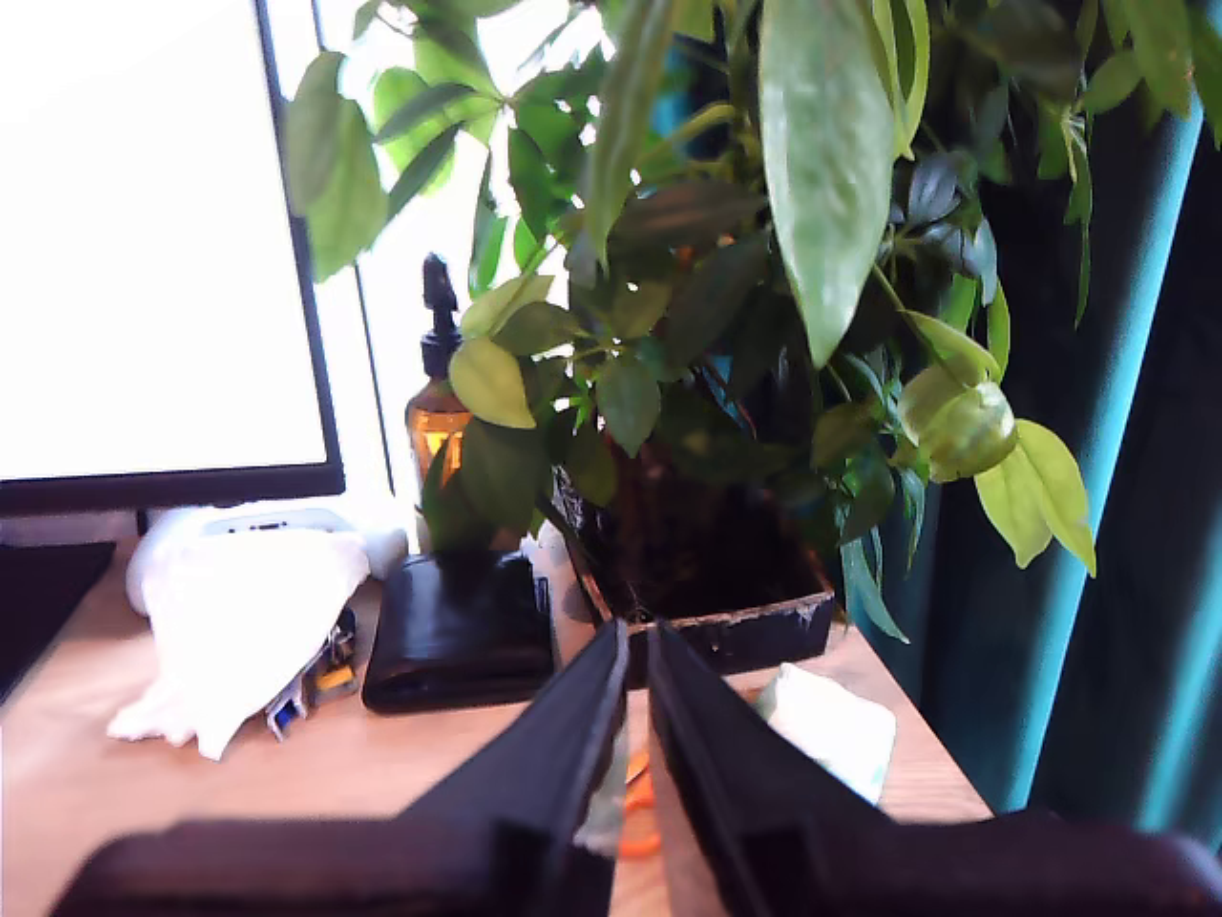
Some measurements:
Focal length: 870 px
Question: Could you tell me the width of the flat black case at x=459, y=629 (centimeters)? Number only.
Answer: 9.1

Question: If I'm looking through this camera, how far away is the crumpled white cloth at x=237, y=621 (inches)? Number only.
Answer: 17.2

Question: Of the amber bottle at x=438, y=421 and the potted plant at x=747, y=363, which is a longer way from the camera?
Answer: amber bottle

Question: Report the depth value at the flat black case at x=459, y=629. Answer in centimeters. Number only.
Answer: 45.4

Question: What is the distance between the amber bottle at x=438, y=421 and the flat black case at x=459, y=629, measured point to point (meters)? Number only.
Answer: 0.117

